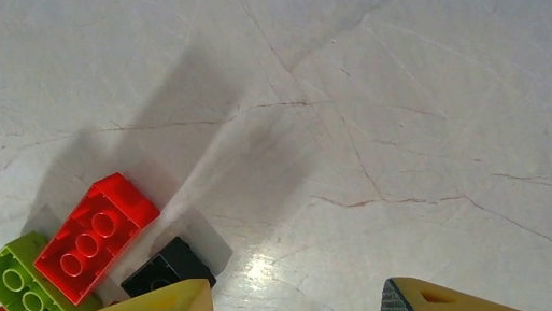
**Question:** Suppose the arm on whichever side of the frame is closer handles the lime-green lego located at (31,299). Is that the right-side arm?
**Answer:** no

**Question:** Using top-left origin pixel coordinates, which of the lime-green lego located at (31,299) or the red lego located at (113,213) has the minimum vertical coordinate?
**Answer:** the red lego

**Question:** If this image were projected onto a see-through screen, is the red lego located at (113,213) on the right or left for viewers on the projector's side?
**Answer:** left

